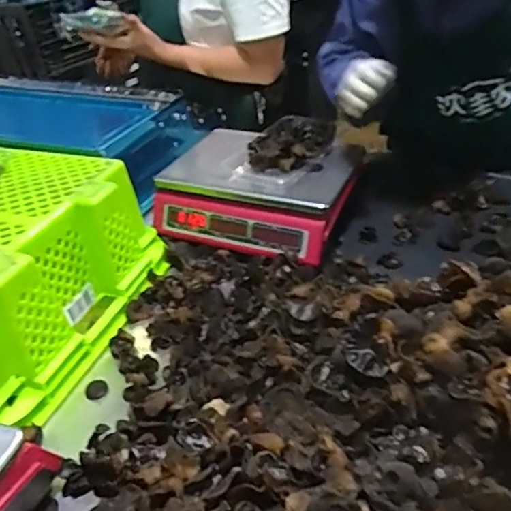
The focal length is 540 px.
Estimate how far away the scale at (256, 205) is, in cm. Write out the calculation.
Edge pixels: (156, 177), (343, 208)
Actual size ≈ 32.1 cm
Size in the image = √((343 − 156)² + (208 − 177)²) = 190 px
Depth = focal length × actual size ÷ size in the image = 540 × 32.1 ÷ 190 = 91.2 cm
